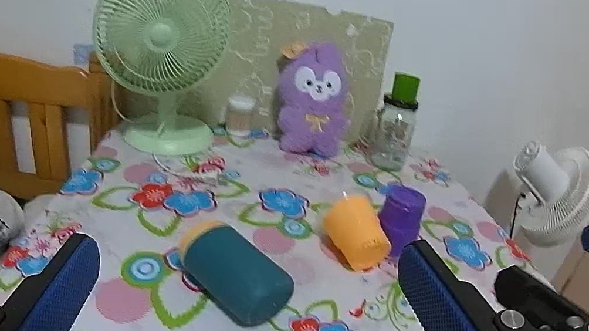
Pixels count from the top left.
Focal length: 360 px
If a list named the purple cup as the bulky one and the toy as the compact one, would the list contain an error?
Yes
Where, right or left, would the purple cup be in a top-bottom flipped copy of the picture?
Right
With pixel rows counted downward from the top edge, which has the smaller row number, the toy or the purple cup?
The toy
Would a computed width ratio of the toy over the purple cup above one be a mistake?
No
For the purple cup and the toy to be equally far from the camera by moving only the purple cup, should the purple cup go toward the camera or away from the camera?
Away from the camera
